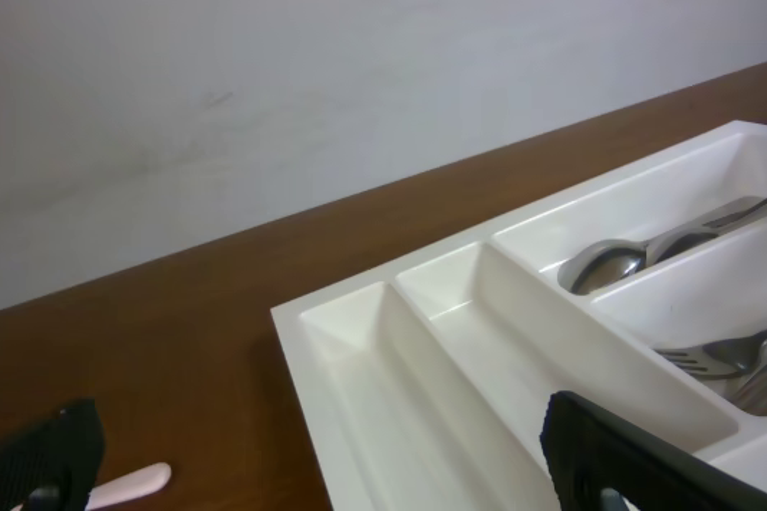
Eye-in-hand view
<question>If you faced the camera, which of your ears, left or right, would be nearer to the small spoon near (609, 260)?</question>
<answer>left</answer>
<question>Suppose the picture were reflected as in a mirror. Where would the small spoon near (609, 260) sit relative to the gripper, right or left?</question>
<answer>left</answer>
